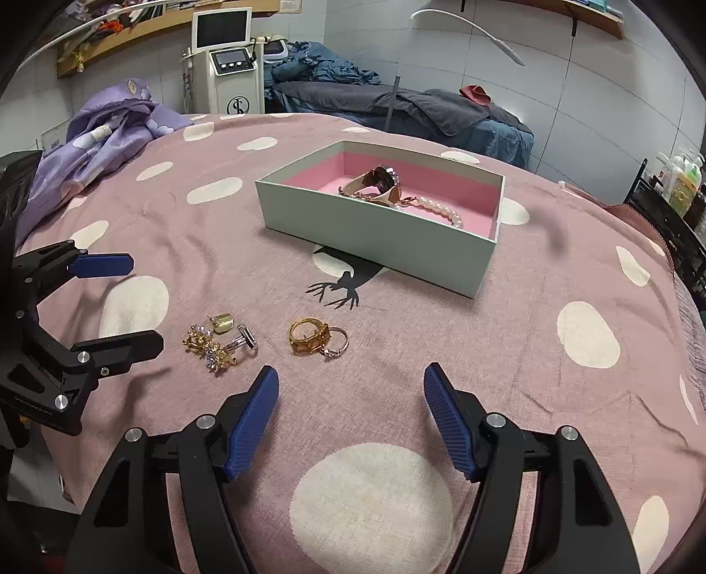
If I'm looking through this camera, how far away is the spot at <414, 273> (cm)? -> Somewhere near 19.4 centimeters.
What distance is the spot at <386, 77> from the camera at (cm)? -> Roughly 151.9 centimeters from the viewpoint.
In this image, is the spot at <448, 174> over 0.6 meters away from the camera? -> no
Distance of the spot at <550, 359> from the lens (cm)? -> Looks like 13.9 centimeters.
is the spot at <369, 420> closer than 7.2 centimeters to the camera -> no
